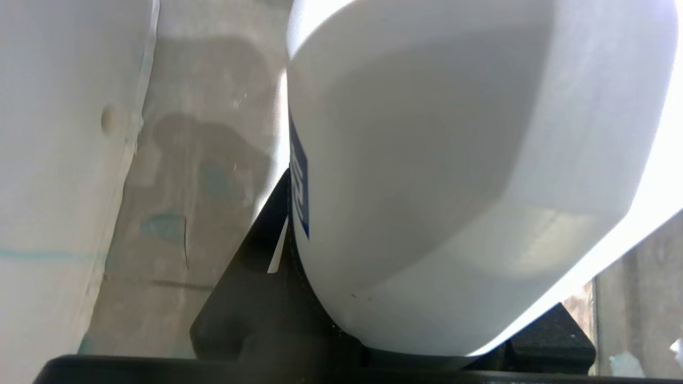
Relative to the camera, the point at (206, 204) sits at a depth of 0.263 m.
Going straight from the point at (138, 288) to the point at (206, 204) covers 0.074 m.
The camera is separated from the point at (188, 227) by 0.255 m.
The distance between the lens and the point at (129, 286) is 0.236 m.
